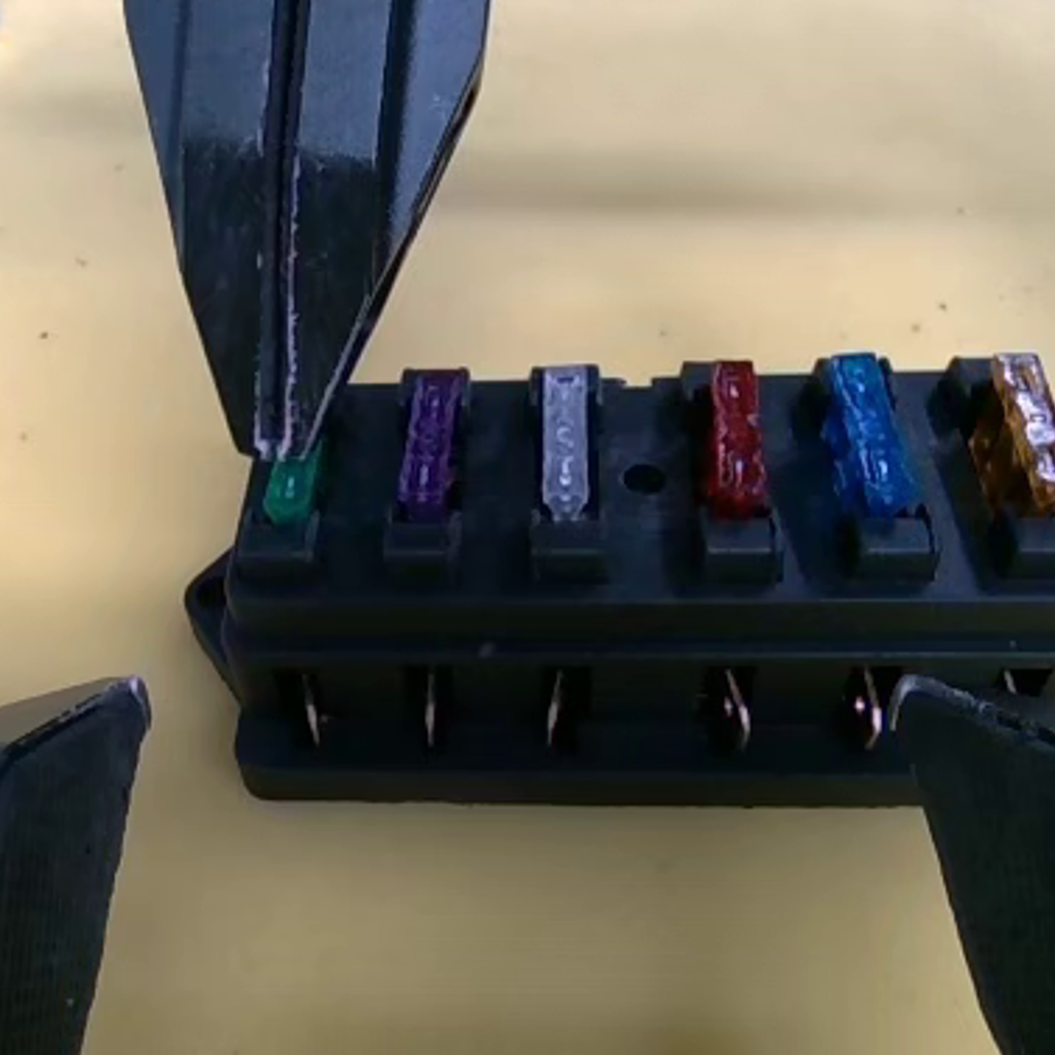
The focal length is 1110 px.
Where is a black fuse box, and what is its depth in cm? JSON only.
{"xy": [650, 650], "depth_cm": 11.6}
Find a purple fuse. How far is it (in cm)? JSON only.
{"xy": [437, 390], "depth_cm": 12.2}
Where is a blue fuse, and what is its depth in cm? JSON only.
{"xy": [874, 482], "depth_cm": 11.3}
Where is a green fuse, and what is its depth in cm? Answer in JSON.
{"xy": [289, 502], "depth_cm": 11.6}
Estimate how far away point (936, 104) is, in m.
0.207
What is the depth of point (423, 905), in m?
0.125
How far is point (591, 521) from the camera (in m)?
0.113
